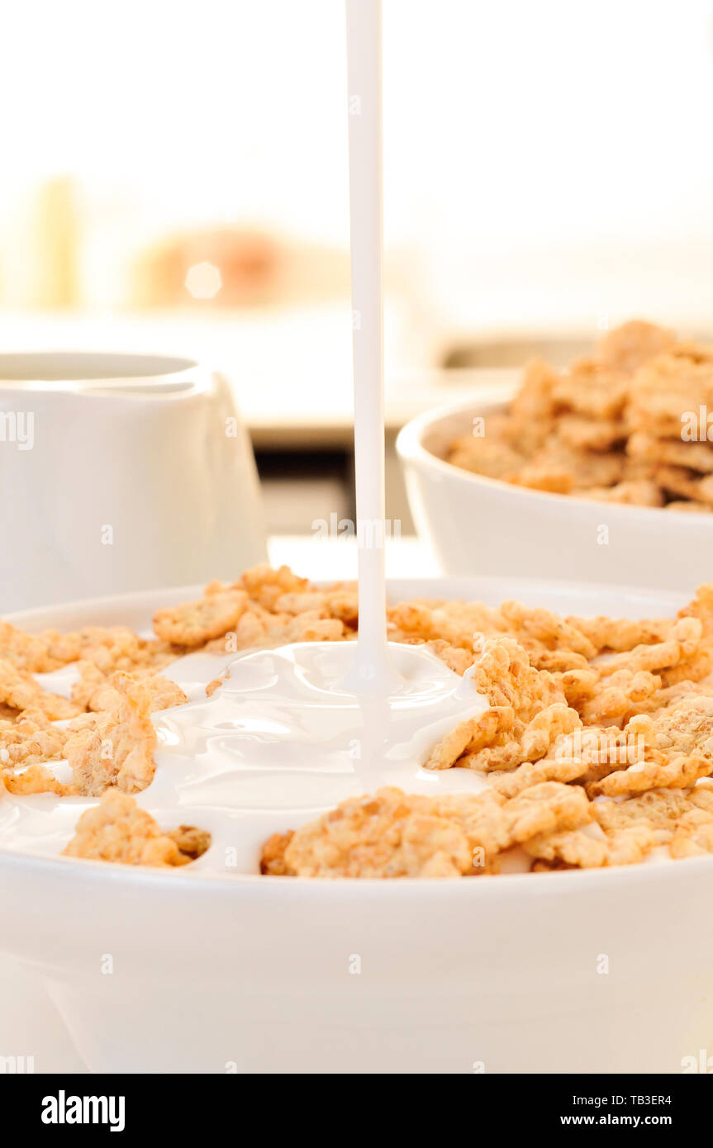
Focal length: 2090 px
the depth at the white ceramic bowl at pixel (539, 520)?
473 mm
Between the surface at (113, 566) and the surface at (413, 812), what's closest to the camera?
the surface at (413, 812)
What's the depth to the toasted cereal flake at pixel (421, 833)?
315 mm
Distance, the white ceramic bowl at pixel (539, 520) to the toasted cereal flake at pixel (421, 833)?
169 mm
